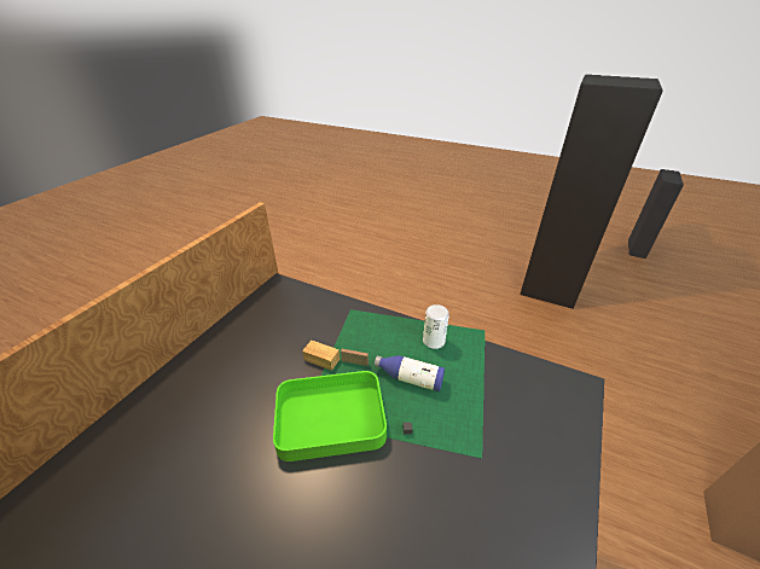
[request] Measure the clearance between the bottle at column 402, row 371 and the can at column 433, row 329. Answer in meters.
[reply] 0.09 meters
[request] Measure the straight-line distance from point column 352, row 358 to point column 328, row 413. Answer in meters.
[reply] 0.18 meters
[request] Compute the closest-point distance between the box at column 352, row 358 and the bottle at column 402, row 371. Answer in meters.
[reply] 0.03 meters
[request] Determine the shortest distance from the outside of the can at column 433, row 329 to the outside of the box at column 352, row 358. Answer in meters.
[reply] 0.18 meters
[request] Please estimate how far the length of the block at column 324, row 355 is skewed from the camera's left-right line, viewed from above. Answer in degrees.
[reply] 24°
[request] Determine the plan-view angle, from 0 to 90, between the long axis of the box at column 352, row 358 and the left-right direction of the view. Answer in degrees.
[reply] 14°
